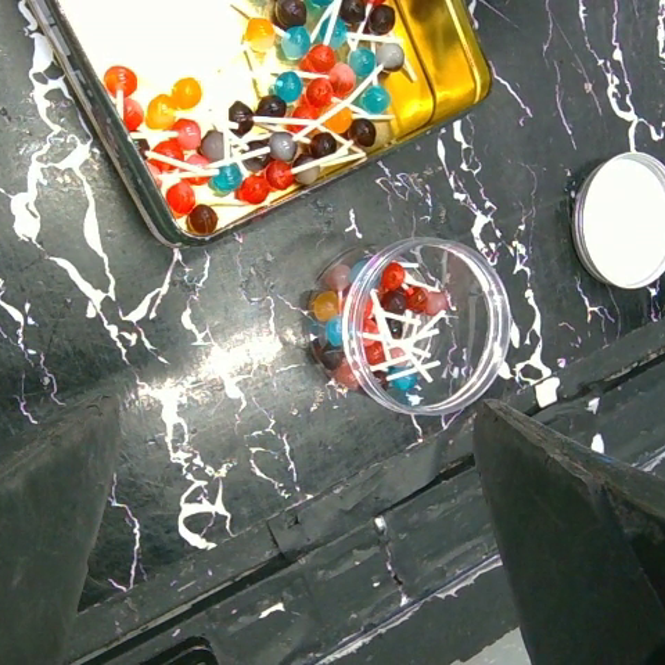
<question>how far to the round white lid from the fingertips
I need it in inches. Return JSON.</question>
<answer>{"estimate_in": 13.2}</answer>
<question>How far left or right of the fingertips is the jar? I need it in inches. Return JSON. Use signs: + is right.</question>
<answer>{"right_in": 2.2}</answer>
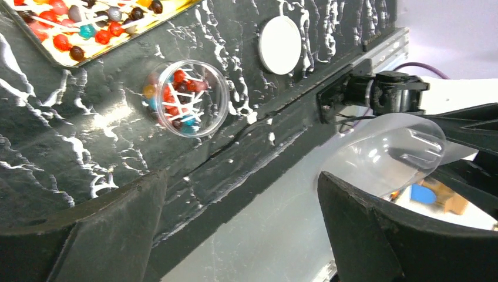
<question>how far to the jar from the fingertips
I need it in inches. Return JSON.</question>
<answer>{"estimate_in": 7.7}</answer>
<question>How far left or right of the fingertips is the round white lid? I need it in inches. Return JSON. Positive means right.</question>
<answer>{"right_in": 2.3}</answer>
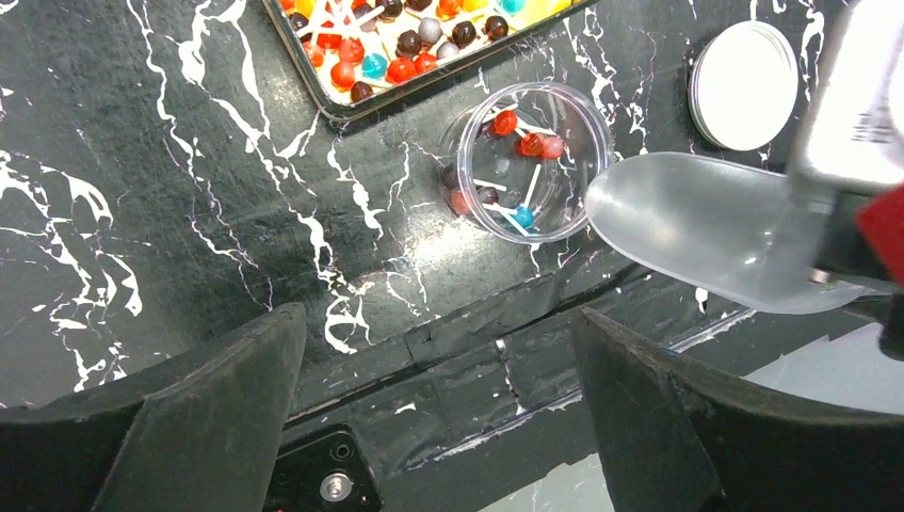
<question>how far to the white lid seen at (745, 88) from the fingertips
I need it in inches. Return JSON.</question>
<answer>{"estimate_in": 12.2}</answer>
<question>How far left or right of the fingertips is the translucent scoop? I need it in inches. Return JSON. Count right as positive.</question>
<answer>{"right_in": 4.2}</answer>
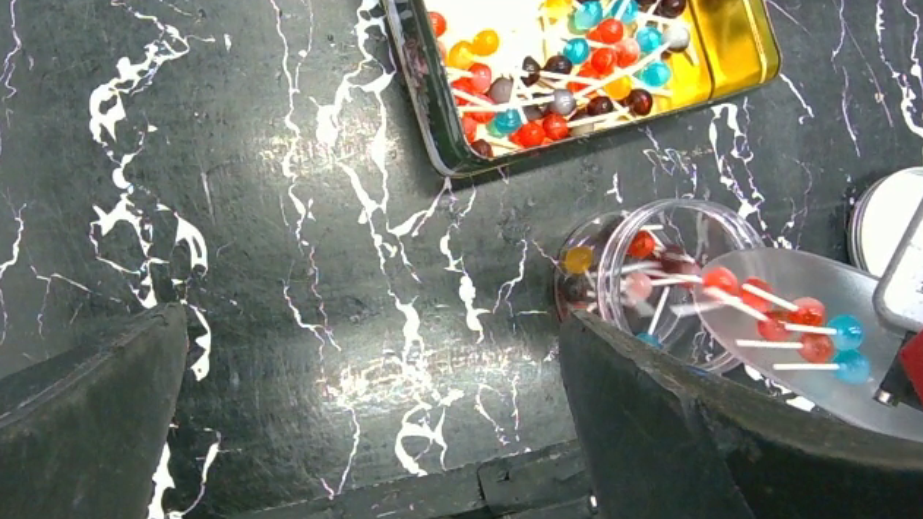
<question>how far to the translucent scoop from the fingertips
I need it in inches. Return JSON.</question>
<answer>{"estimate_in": 8.5}</answer>
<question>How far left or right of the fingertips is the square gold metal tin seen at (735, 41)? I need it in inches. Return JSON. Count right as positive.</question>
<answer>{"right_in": 7.4}</answer>
